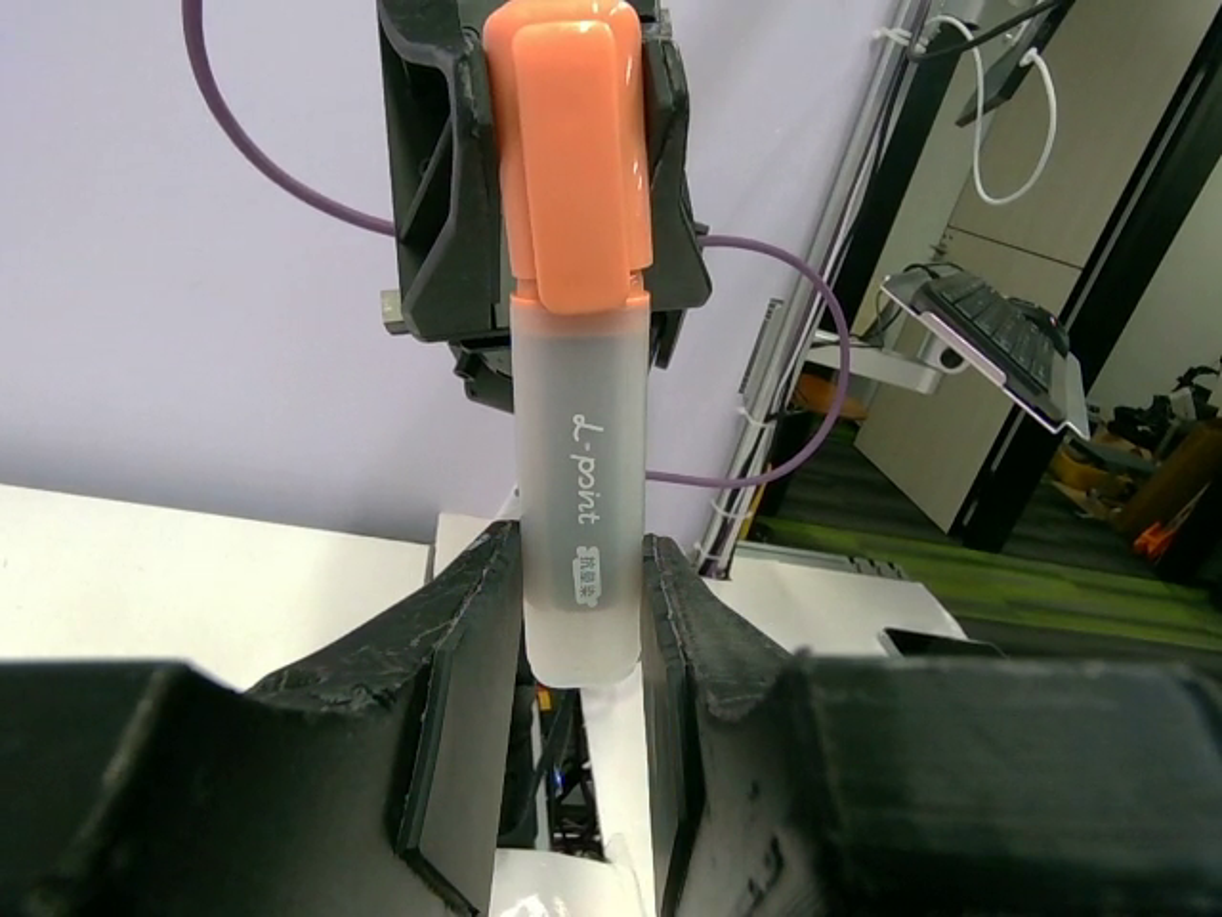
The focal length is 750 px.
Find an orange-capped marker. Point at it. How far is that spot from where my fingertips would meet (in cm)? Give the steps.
Where the fingertips would meet: at (580, 549), depth ≈ 14.9 cm
Orange-capped marker: at (562, 56), depth ≈ 10.4 cm
Ahead = object depth - fingertip depth = 10.4 - 14.9 = -4.5 cm
Right of the fingertips ≈ -0.1 cm
Down from the fingertips ≈ -7.4 cm
Distance = √(ahead² + right² + down²) = √((-4.5)² + (-0.1)² + (-7.4)²) = 8.7 cm
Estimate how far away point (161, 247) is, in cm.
63.6
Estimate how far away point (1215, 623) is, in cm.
310.3
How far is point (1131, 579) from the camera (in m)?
3.289
